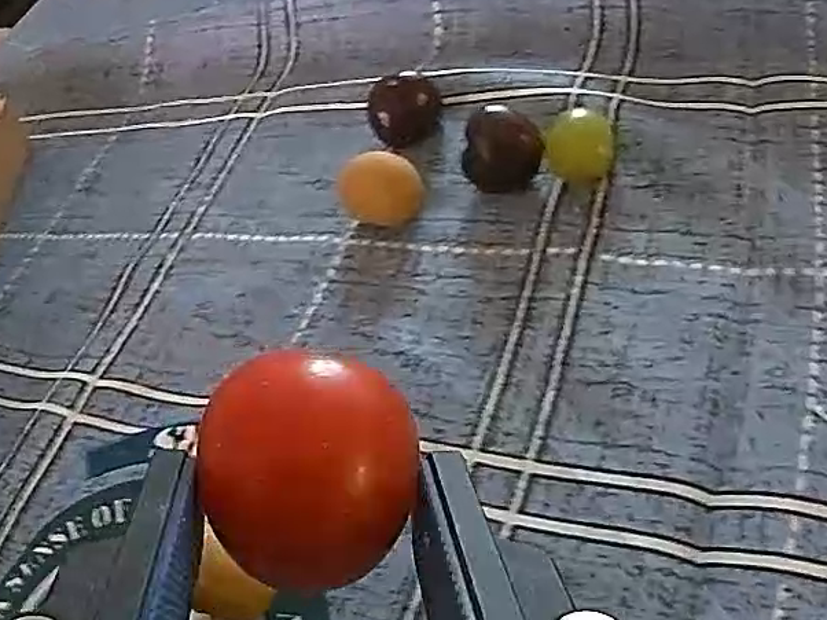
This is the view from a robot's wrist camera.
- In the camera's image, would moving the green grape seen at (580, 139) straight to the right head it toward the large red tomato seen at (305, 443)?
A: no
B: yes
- A
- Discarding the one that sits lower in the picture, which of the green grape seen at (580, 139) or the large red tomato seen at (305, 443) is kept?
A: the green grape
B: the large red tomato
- A
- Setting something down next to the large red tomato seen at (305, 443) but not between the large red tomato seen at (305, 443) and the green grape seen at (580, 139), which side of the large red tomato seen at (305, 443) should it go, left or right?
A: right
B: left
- B
